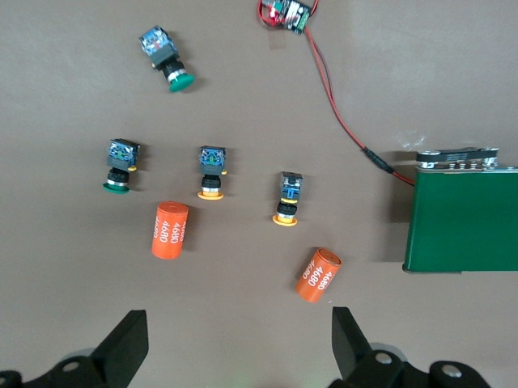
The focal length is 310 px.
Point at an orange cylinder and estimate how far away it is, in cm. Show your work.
Pixel: (171, 213)
Endpoints: (164, 259), (173, 202)
Size in pixels = √((173 − 164)² + (259 − 202)²) = 58 px
Physical size ≈ 9.0 cm
Depth = focal length × physical size / size in pixels = 310 × 9.0 / 58 = 48.1 cm
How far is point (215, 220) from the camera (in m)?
0.517
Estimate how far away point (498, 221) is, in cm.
43.3
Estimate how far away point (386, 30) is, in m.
0.425
